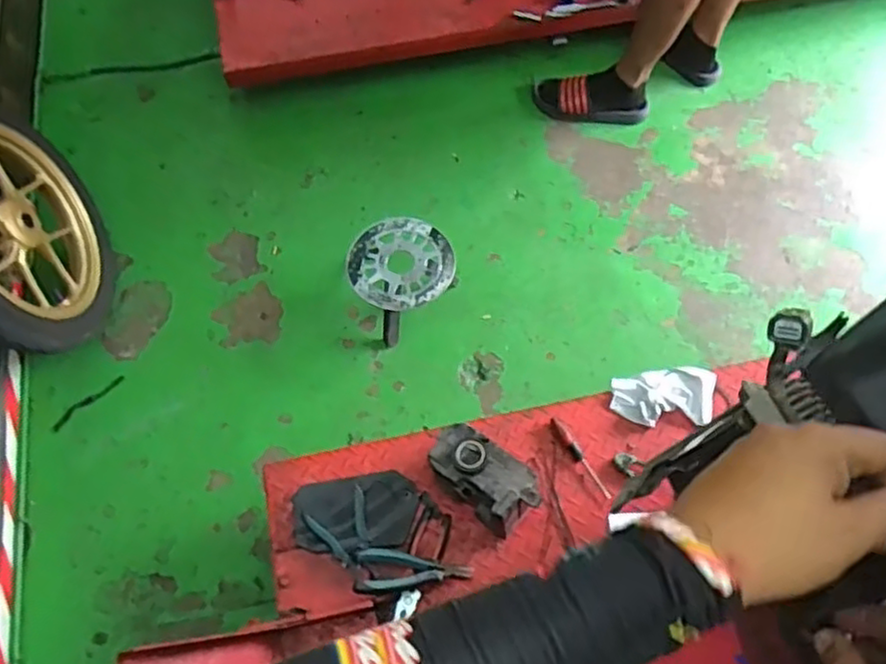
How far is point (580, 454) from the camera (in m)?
1.209
